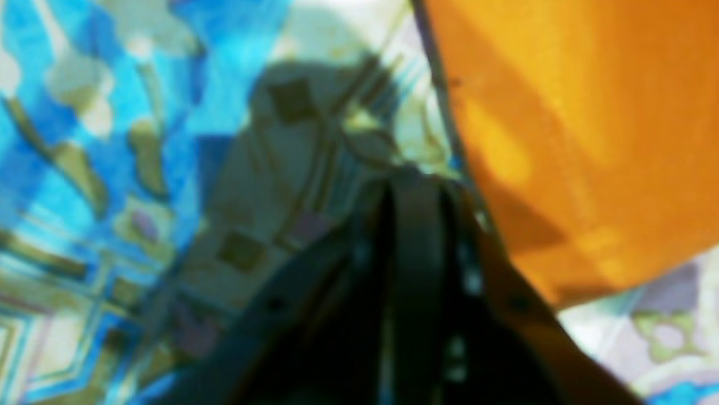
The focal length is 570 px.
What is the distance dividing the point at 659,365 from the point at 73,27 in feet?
0.459

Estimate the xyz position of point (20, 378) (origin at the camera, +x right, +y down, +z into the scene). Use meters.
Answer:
(-0.079, 0.041, 0.137)

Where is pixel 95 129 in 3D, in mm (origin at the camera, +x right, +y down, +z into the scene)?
(-50, -14, 117)

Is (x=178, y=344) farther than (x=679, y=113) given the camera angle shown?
Yes

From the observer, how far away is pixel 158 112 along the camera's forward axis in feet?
0.377

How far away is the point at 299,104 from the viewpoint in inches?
4.43

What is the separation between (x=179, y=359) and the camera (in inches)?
5.22

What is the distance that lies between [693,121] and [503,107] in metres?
0.037

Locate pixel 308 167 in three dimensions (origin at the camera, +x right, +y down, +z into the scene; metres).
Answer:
(-0.010, -0.007, 0.116)

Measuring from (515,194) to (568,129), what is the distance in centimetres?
1.6

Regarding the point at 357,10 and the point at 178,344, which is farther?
the point at 178,344

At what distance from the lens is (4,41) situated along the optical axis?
0.113m

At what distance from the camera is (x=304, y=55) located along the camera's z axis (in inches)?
4.31

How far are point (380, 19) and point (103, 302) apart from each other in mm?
84

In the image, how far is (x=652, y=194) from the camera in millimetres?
112

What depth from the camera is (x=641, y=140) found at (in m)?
0.108

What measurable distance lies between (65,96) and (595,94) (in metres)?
0.100

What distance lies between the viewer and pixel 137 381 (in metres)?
0.135

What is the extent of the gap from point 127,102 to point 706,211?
0.117 meters

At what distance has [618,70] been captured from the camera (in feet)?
0.344
